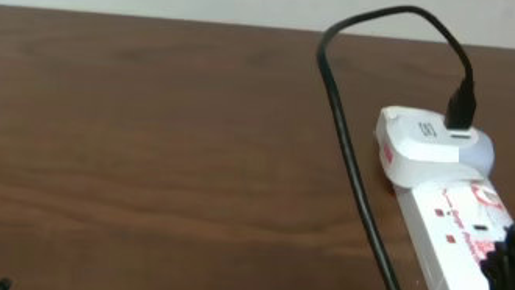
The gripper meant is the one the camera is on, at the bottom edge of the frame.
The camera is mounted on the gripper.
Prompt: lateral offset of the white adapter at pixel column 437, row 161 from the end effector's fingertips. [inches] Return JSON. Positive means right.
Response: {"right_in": 5.3}

